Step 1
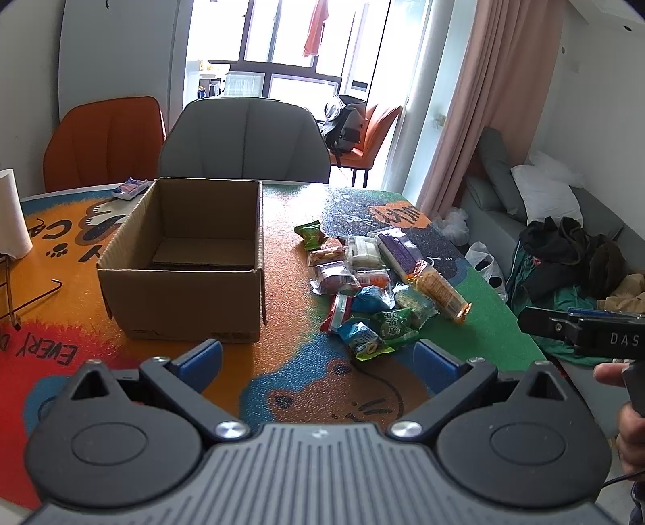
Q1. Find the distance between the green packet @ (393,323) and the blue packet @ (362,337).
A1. 4.4 centimeters.

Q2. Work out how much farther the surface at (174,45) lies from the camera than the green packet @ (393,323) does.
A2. 36.4 centimeters.

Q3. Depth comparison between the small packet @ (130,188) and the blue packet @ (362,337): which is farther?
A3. The small packet.

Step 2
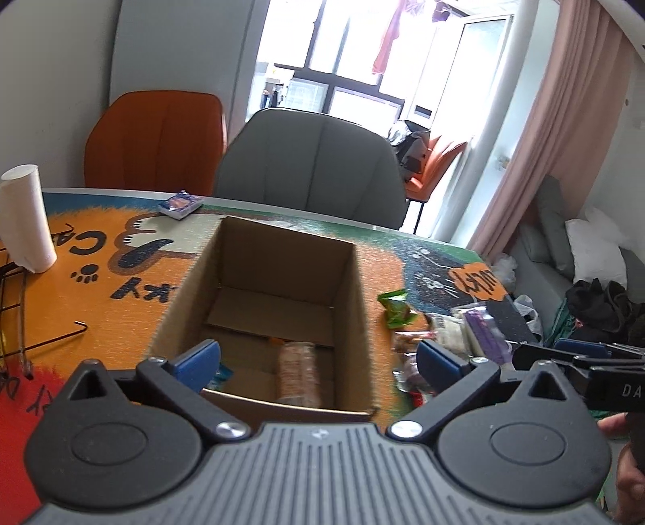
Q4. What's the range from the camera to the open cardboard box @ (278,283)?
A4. 35.6 centimeters.

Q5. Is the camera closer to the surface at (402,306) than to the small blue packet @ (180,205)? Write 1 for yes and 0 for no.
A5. 1

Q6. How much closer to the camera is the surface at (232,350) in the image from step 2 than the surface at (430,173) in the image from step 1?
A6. 163.3 centimeters.

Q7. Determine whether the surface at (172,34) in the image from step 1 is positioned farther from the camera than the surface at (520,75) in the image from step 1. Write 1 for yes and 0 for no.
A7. 0

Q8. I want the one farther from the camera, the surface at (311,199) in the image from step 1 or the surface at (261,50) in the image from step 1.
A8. The surface at (261,50) in the image from step 1.

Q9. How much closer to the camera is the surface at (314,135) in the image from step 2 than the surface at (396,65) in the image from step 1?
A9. 114.9 centimeters.

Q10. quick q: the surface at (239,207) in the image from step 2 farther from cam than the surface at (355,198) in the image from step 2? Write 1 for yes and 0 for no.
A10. 0

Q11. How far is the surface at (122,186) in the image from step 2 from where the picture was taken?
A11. 74.6 centimeters.

